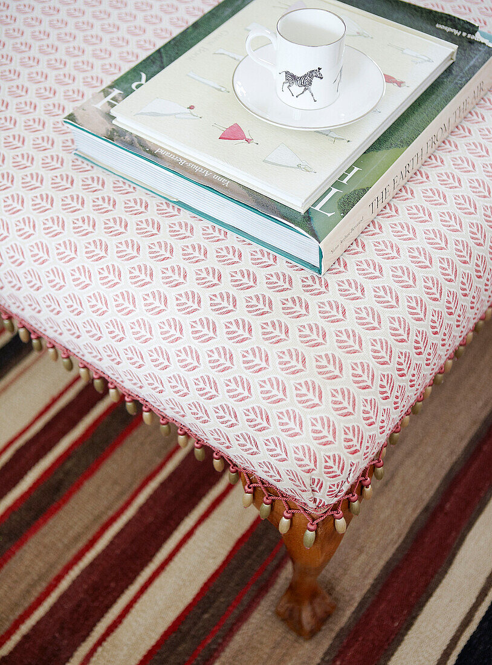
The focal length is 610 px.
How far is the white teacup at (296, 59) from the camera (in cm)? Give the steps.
Endpoints: (302, 8), (302, 109)
Real span: about 8.8 cm
Span in the image = 109 - 8 = 101 px
Distance from the camera = focal length * real span / span in the image = 610 * 8.8 / 101 = 53.1 cm
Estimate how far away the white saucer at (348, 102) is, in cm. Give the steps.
Endpoints: (236, 97), (385, 81)
Real span: about 13.4 cm
Span in the image = sqrt((385 - 236)^2 + (97 - 81)^2) = 150 px
Distance from the camera = focal length * real span / span in the image = 610 * 13.4 / 150 = 54.5 cm
